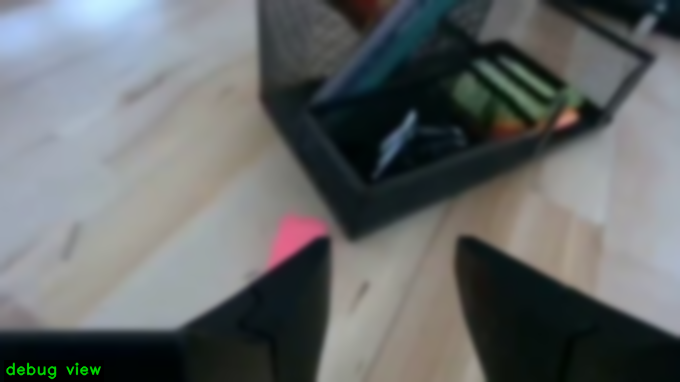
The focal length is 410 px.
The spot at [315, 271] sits 0.084 metres from the camera.
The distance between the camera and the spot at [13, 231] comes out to 0.169 metres.
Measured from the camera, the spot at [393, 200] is 0.178 metres away.
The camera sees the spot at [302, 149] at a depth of 0.198 metres.
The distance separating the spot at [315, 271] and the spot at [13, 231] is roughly 0.153 metres.
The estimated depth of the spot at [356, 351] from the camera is 0.155 metres.
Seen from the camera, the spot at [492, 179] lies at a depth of 0.222 metres.
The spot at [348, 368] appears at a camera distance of 0.151 metres.
